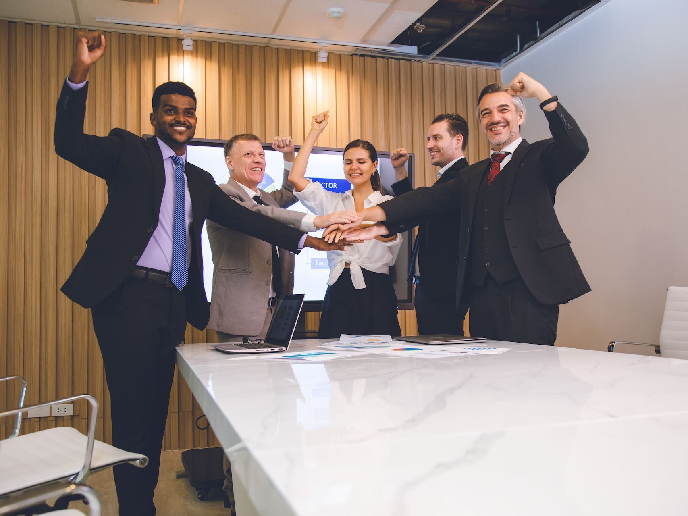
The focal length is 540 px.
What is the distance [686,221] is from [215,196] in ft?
10.1

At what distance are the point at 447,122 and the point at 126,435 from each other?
244 centimetres

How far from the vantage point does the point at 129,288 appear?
2.06 metres

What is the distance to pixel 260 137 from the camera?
462cm

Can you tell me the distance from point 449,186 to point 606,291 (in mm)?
2249

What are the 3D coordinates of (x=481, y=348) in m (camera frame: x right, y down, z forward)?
(0.48, 0.32, 1.89)

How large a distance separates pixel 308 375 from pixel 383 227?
1493 mm

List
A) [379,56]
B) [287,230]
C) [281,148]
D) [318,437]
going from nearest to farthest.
[318,437] < [287,230] < [281,148] < [379,56]

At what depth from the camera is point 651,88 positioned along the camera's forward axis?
3.86 m

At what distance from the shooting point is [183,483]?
10.8ft

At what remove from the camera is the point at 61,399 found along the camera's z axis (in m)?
1.53

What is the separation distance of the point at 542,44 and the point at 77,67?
421 centimetres

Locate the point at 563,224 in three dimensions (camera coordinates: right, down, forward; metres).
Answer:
(1.91, -0.29, 4.69)

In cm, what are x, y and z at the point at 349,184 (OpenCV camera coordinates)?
(4, -57, 425)

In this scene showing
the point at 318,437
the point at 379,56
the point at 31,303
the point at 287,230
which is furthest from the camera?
the point at 379,56

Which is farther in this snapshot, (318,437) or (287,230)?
(287,230)

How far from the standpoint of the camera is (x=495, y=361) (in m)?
1.54

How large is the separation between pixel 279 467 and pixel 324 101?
4532 mm

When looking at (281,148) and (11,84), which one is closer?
(281,148)

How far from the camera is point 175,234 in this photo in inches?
88.1

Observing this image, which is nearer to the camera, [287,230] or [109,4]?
[287,230]

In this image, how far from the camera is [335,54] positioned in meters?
4.91

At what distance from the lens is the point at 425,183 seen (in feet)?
16.5
